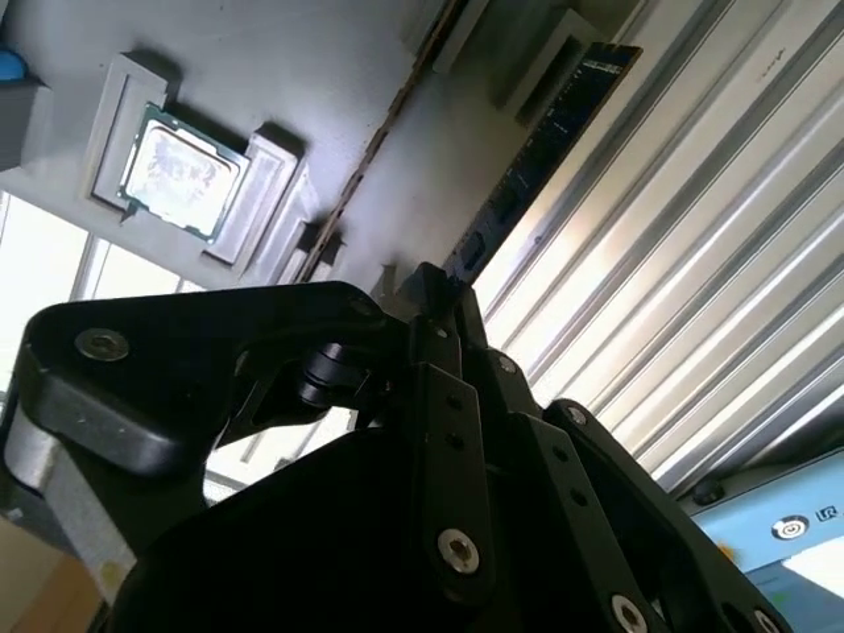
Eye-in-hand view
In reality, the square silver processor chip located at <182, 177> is 3.7 centimeters wide.
